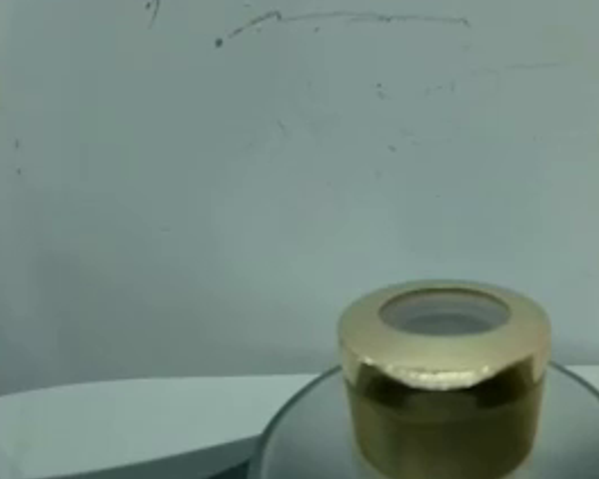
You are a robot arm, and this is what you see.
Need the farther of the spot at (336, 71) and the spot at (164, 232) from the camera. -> The spot at (164, 232), I'd say.
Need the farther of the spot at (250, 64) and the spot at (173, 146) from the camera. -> The spot at (173, 146), I'd say.
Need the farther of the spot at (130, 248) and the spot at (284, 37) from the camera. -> The spot at (130, 248), I'd say.
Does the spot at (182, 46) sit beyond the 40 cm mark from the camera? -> No.
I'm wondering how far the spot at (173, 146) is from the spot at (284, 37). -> 10.1 cm or so.
